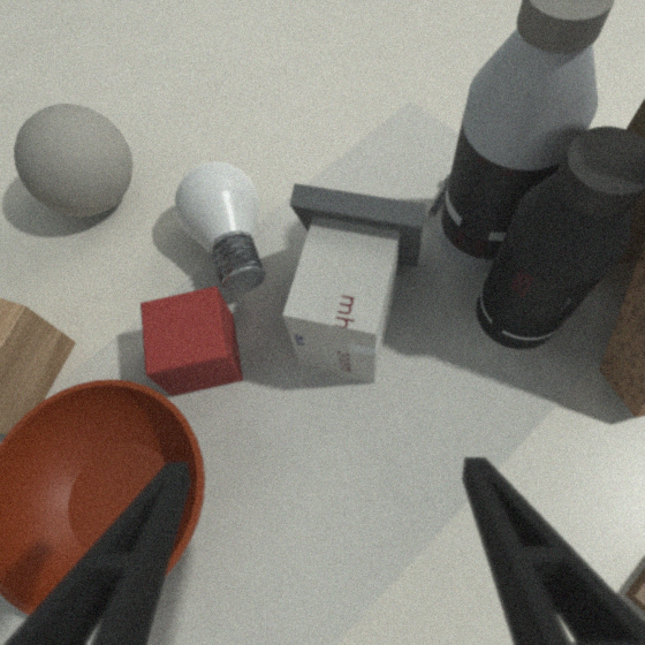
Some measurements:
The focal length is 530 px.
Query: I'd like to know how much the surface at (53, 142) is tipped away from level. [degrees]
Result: 23°.
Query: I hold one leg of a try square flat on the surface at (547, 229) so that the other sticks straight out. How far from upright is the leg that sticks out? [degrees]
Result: 69°.
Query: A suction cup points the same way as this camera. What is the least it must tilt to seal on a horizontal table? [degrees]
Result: 24°.
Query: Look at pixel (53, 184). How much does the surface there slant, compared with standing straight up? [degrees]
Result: 26°.
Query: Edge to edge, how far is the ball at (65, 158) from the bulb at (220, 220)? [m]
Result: 0.038 meters.
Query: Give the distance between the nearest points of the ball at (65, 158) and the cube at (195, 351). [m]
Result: 0.086 meters.
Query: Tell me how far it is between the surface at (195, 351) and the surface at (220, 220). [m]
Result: 0.078 meters.
